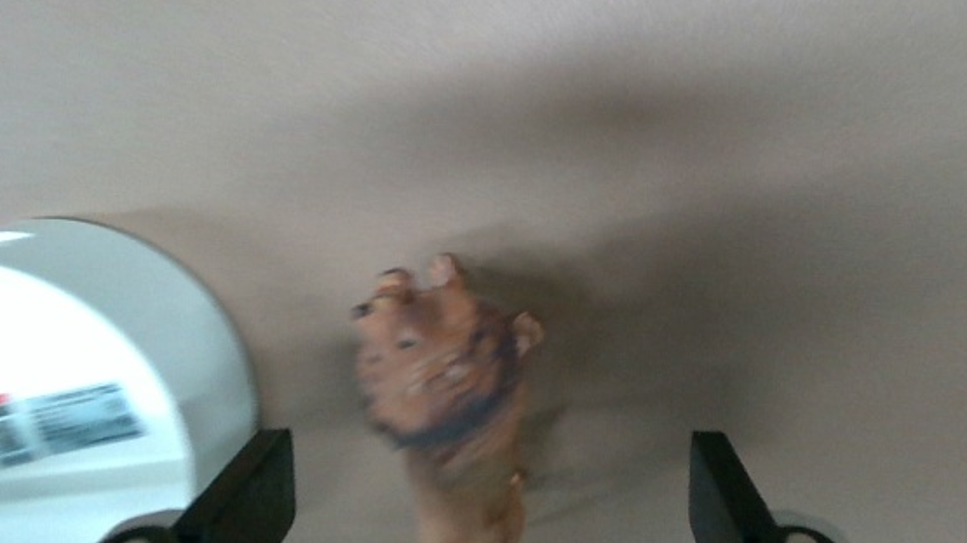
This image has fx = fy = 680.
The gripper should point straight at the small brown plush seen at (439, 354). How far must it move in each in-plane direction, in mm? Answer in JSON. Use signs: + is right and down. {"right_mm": -9, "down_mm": -33}
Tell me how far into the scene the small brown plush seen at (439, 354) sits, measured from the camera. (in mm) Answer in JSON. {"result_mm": 134}
